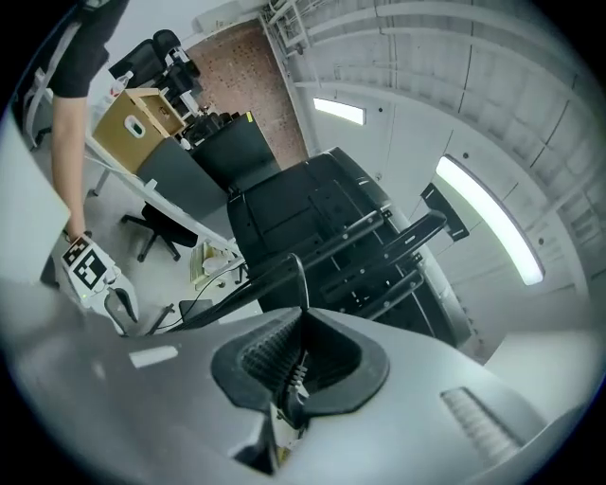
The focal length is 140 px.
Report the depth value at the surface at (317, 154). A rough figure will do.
I'd estimate 71 centimeters.
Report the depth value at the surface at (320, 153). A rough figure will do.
I'd estimate 71 centimeters.
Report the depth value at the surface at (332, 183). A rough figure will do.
I'd estimate 52 centimeters.
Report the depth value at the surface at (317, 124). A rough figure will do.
I'd estimate 277 centimeters.
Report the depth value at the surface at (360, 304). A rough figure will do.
I'd estimate 42 centimeters.
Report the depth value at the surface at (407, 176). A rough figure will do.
I'd estimate 159 centimeters.
